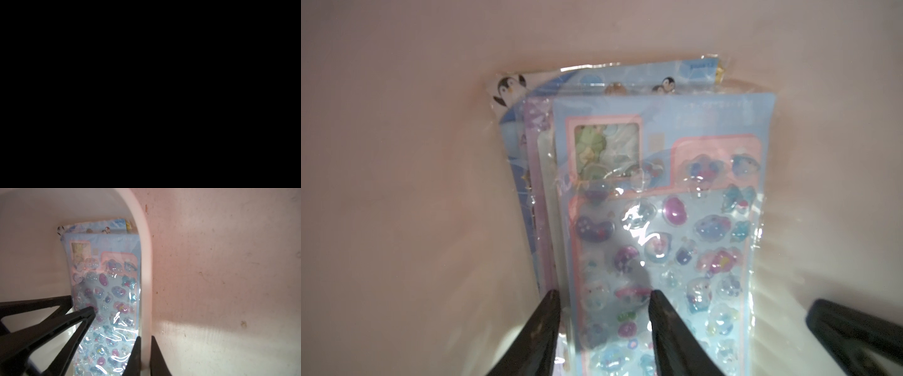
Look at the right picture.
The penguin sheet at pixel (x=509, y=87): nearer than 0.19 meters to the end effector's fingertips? Yes.
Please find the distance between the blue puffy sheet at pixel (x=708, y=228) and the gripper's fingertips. 6.4 centimeters.
